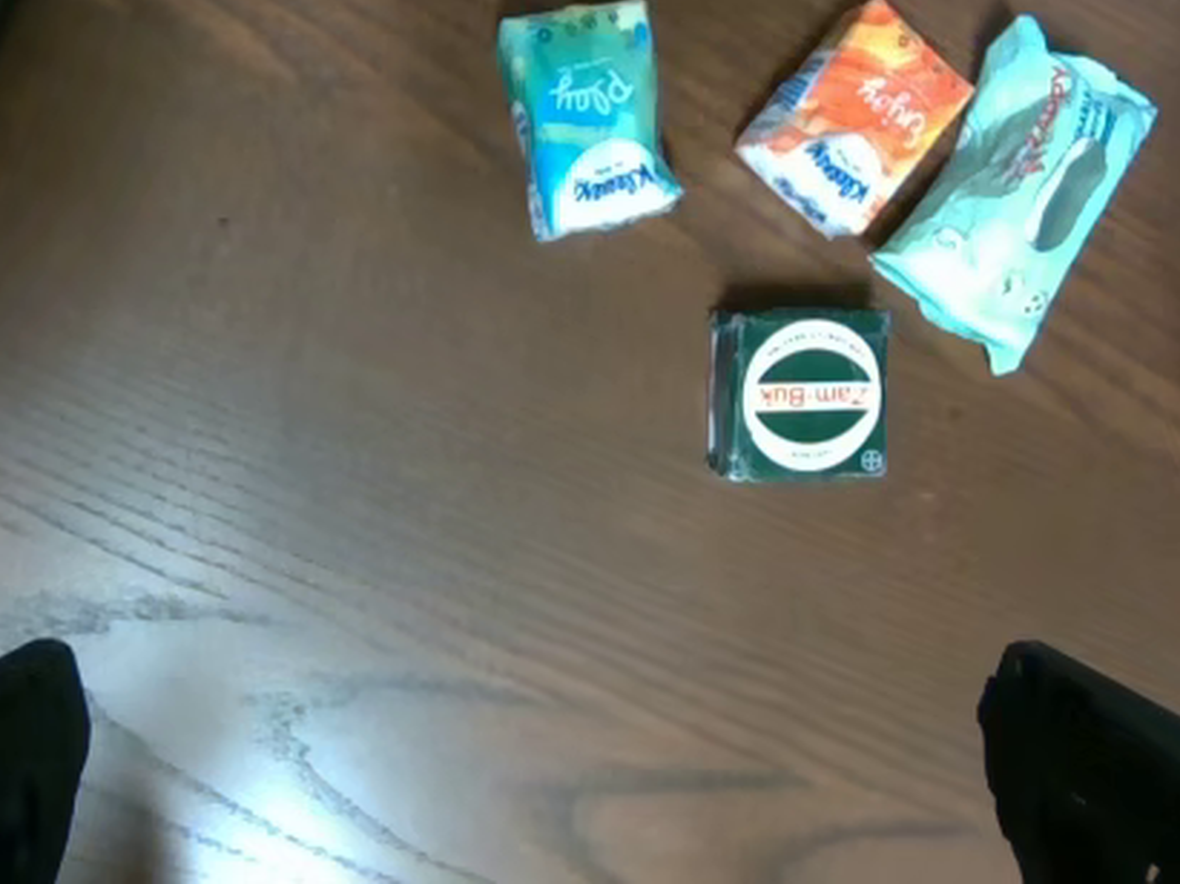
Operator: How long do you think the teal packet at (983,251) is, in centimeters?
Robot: Probably 11.2 cm.
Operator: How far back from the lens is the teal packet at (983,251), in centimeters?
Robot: About 34.0 cm.
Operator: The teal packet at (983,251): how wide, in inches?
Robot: That'd be about 2.2 in.
